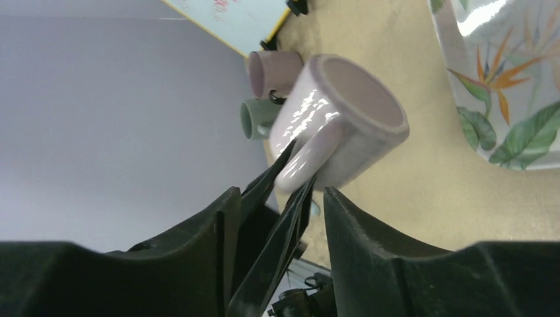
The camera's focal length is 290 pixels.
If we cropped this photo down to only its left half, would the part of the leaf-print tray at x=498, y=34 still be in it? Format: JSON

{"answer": "no"}

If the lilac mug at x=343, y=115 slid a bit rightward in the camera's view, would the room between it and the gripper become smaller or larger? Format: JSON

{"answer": "larger"}

